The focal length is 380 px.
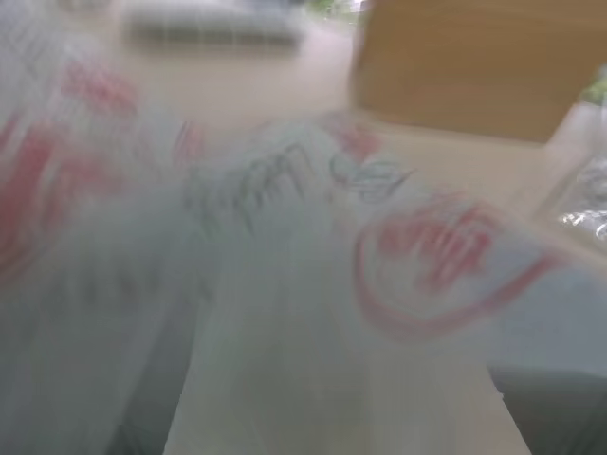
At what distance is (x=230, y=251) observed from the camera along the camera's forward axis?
17.9cm

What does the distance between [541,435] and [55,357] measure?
7.13 inches

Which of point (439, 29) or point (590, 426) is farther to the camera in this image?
point (439, 29)

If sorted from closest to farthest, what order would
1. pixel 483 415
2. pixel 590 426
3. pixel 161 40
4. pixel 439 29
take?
pixel 590 426 → pixel 483 415 → pixel 439 29 → pixel 161 40

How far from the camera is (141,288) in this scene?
0.542 feet

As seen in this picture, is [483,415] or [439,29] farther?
[439,29]

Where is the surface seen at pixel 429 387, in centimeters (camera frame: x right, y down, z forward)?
(5.2, 6.4, 14.9)

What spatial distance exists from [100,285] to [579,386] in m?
0.172

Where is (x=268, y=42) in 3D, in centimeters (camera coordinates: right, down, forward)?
(-3.5, -21.8, 43.9)

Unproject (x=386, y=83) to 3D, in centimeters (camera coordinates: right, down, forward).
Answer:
(7.7, -12.6, 32.8)

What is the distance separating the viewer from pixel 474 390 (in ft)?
0.497

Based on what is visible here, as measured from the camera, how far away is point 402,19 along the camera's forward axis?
11.48 inches

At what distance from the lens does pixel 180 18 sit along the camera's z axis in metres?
0.413

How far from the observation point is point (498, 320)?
0.553ft

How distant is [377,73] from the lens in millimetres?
323

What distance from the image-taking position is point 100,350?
16.7 centimetres

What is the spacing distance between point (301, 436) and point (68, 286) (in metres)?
0.121

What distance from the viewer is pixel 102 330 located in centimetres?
14.9

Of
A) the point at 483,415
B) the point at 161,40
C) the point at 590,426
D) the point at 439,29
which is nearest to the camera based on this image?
the point at 590,426

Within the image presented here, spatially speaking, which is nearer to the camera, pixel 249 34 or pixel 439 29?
pixel 439 29

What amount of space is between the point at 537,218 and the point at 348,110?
0.179 meters

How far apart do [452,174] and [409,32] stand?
0.121 m

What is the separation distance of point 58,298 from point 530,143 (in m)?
0.365
